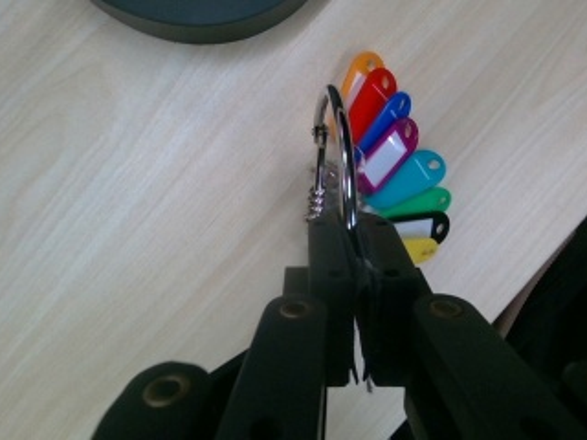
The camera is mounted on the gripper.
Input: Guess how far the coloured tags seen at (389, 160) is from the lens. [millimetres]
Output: 191 mm.
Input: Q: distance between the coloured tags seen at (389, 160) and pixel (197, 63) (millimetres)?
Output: 106 mm.
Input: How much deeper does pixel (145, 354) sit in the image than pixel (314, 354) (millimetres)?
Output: 158 mm.
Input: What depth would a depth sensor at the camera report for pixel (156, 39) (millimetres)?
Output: 194 mm.
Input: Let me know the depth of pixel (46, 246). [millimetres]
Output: 204 mm.
